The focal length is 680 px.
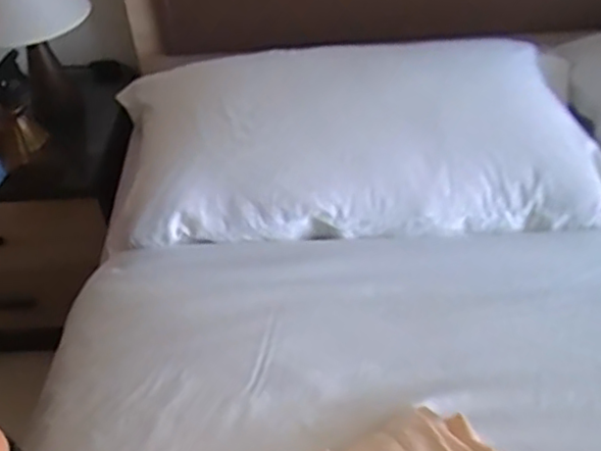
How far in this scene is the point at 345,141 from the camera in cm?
94.0

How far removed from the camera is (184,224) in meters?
0.929

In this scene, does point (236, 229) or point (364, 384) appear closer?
point (364, 384)

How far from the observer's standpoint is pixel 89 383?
2.685 ft

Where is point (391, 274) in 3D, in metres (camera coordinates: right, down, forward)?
(0.118, 0.065, 0.883)

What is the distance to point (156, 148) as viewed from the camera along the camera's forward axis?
100.1 cm

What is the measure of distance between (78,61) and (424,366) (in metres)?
1.102

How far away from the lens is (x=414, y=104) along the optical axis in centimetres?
100.6

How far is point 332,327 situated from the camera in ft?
2.696

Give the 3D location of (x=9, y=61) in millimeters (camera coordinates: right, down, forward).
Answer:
(-494, -278, 1138)

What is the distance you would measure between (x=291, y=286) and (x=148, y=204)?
235mm

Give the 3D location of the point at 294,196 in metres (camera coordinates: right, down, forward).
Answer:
(-0.008, -0.039, 0.909)

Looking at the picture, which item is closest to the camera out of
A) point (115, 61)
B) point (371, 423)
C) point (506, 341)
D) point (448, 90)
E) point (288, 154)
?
point (371, 423)

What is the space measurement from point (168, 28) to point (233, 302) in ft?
2.224

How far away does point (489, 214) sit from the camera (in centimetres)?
93.5

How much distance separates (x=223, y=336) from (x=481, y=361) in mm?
307

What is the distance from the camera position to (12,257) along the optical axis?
1.304 m

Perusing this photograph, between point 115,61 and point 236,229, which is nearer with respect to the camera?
point 236,229

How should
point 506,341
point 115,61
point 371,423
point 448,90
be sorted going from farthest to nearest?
point 115,61 → point 448,90 → point 506,341 → point 371,423

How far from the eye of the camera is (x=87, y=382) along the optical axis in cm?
82.2

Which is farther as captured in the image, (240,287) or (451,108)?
(451,108)

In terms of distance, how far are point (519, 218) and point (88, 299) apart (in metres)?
0.610

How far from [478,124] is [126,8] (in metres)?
0.749
